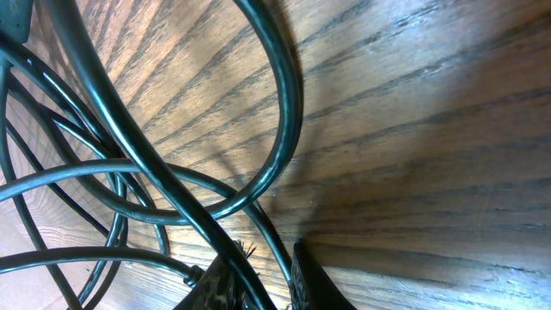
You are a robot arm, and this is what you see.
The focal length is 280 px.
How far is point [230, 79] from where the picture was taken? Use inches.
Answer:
It's about 2.9 in away.
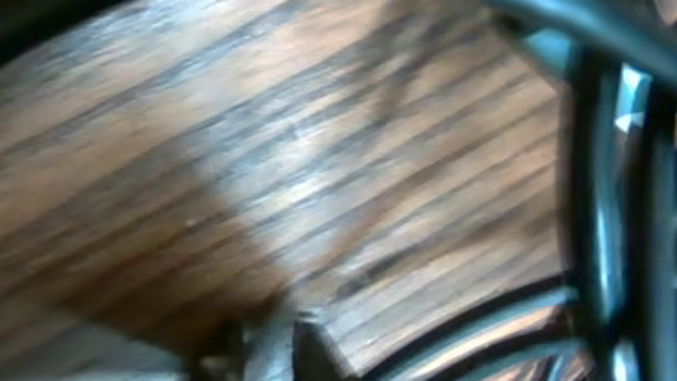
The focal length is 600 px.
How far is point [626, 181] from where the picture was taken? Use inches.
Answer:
It's about 3.2 in away.
